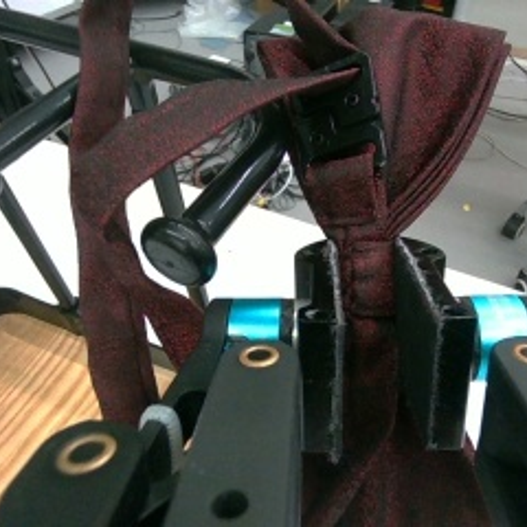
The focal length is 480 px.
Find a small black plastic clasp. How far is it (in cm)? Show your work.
Location: (337, 115)
Opposite edges: (292, 121), (379, 109)
Apparent size = sqrt((379 - 292)^2 + (121 - 109)^2) = 88 px
Real size: about 1.7 cm
Distance from the camera = focal length * real size / apparent size = 480 * 1.7 / 88 = 9.3 cm
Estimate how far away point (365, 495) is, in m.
0.092
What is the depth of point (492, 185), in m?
1.514
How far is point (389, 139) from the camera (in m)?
0.102
